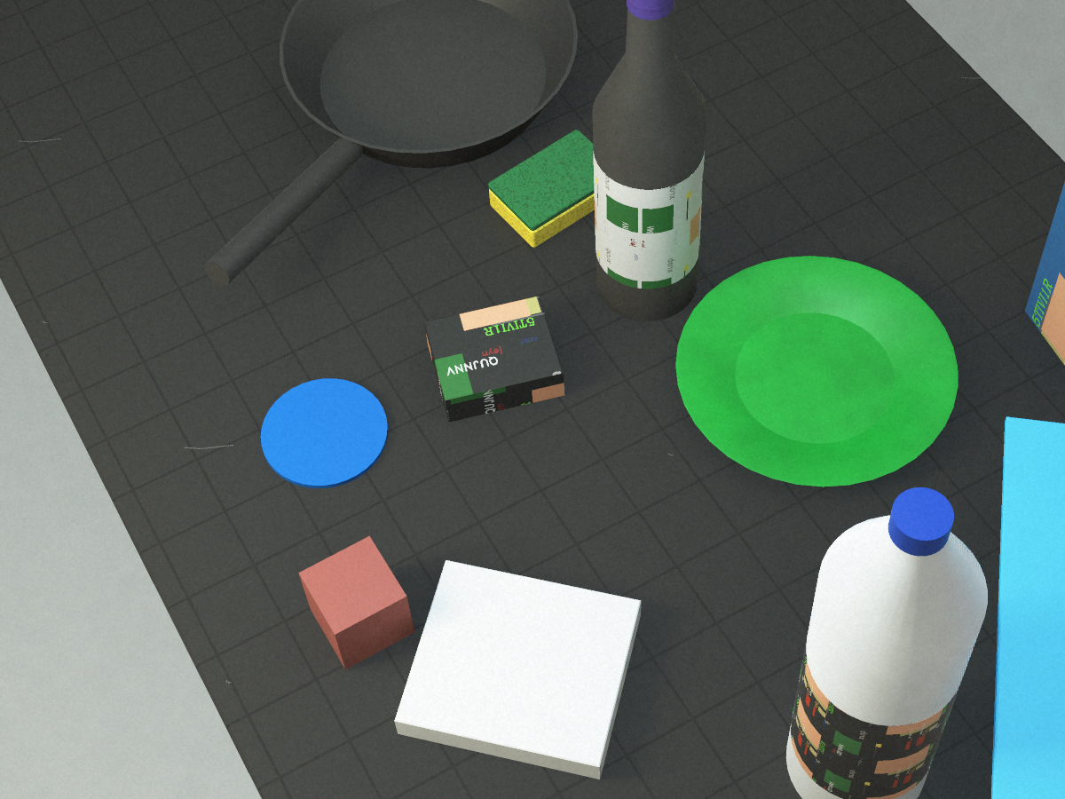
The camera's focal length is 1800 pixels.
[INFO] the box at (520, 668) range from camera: 1.2 metres
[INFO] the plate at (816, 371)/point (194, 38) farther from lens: Point (194, 38)
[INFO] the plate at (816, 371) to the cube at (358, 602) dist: 0.4 metres
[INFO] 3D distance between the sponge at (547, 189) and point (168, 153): 0.3 metres
